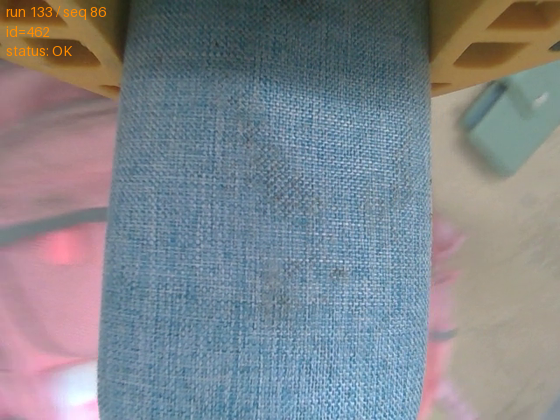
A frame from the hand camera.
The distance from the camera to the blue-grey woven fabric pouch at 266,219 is 6 centimeters.
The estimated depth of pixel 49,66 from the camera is 7 centimeters.
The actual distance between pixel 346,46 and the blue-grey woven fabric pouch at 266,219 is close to 3 centimeters.
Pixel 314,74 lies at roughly 6 centimeters from the camera.
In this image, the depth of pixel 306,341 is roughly 6 centimeters.
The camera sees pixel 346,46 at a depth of 6 centimeters.
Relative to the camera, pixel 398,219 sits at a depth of 6 centimeters.
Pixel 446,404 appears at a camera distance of 44 centimeters.
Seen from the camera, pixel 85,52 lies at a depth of 7 centimeters.
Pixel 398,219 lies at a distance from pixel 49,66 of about 7 centimeters.
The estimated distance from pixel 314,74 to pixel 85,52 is 4 centimeters.
